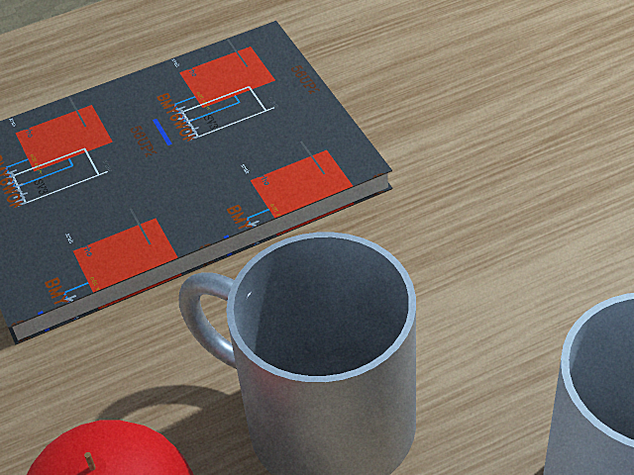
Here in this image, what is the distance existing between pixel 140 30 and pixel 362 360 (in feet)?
0.99

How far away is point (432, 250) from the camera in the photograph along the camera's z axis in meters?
0.65

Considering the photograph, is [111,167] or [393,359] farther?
[111,167]

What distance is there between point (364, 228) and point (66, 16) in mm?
272

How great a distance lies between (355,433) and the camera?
0.52m

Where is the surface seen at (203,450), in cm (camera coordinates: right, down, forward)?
(-5.3, 10.1, 57.3)

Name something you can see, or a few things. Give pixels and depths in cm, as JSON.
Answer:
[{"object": "book", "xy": [169, 175], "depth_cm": 67.2}]

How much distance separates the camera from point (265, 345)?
22.49 inches

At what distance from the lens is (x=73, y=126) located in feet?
2.31

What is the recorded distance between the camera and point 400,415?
0.53 meters

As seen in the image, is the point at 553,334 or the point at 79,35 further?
the point at 79,35

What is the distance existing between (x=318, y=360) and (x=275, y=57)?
0.22 m

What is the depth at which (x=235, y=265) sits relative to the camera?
2.121ft

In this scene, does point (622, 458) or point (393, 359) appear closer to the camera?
point (622, 458)

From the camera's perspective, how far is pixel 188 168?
675mm

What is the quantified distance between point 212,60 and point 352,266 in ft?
0.78

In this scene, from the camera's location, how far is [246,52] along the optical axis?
0.74 metres

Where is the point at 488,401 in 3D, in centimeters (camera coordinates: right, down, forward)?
(8.2, 7.8, 58.1)
